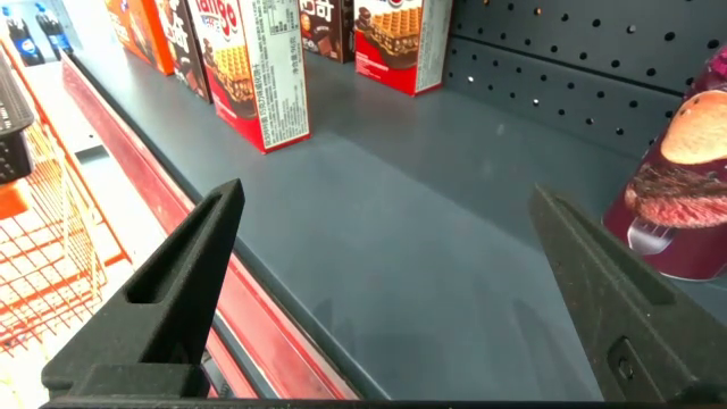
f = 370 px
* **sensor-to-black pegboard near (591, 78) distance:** 335 millimetres
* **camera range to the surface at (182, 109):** 394 millimetres
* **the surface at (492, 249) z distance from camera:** 251 millimetres
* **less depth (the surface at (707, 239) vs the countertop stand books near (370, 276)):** not in the image
